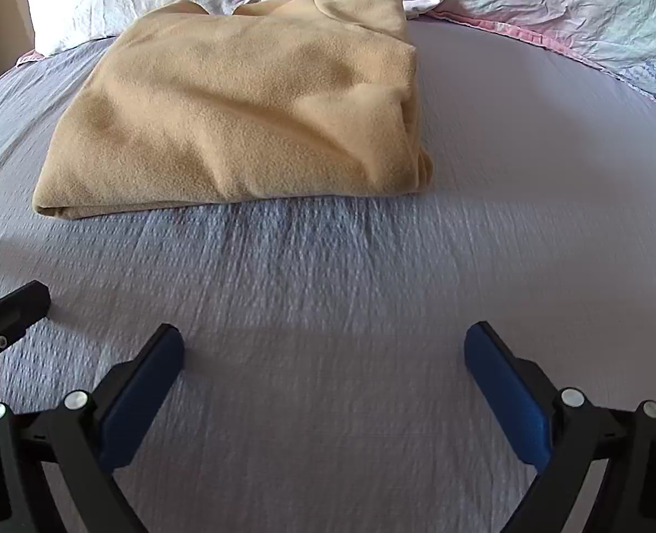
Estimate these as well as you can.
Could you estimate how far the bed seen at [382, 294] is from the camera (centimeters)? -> It's about 12.1 centimetres away.
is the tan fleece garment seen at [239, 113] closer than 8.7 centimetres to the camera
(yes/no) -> No
